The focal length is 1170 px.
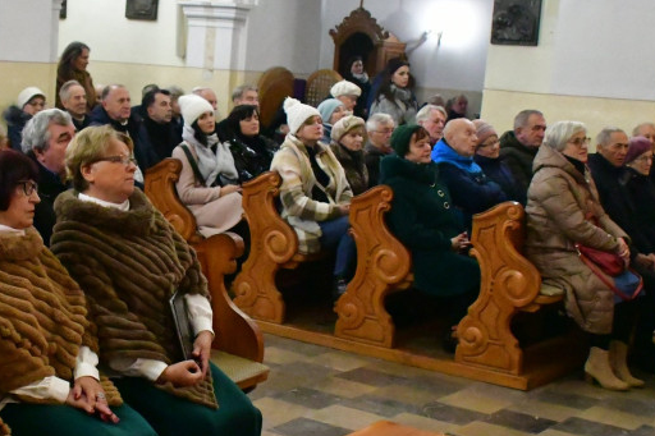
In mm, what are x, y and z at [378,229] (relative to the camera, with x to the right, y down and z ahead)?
(274, 65, 6462)

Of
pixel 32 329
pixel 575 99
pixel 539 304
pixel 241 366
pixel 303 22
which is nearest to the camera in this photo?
pixel 32 329

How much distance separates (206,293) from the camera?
385 cm

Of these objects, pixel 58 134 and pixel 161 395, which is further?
pixel 58 134

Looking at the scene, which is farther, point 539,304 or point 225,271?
point 539,304

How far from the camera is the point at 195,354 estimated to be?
3662 millimetres

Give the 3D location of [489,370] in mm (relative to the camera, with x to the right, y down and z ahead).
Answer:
(856, 811, 6271)

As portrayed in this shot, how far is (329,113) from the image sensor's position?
888 cm

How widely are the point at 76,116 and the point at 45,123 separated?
3555mm

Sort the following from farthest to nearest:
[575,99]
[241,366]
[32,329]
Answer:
[575,99] → [241,366] → [32,329]

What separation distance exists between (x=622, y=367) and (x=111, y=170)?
3.78m

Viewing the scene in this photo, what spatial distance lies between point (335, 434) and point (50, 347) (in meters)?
2.09

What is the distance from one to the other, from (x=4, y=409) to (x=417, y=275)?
142 inches

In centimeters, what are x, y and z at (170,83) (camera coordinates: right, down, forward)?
(-175, -150, 1303)

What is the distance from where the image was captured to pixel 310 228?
688 centimetres

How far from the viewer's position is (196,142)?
7.24 metres

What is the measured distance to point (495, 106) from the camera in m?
10.9

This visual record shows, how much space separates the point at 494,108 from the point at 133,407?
7.77 m

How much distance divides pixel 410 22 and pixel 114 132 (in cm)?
1357

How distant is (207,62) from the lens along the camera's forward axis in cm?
1208

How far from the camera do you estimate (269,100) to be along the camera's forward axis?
12257 mm

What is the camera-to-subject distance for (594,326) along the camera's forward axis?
620 centimetres
